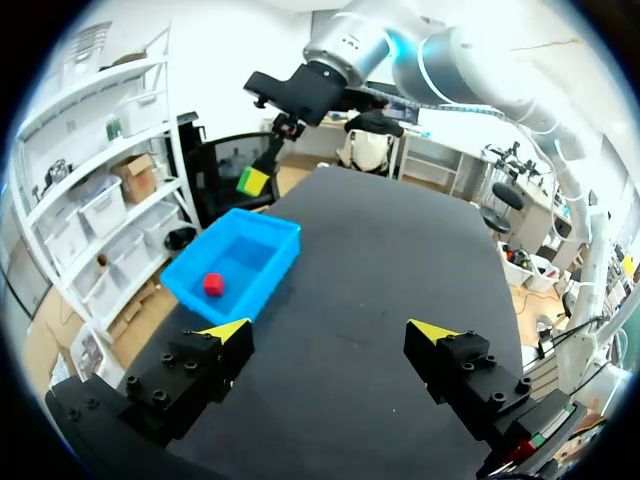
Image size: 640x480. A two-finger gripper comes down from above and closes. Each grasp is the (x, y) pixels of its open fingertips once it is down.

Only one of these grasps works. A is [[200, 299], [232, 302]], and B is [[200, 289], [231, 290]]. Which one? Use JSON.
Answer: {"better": "B", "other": "slips"}

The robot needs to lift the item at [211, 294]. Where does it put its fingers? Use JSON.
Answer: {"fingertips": [[198, 288], [234, 288]]}

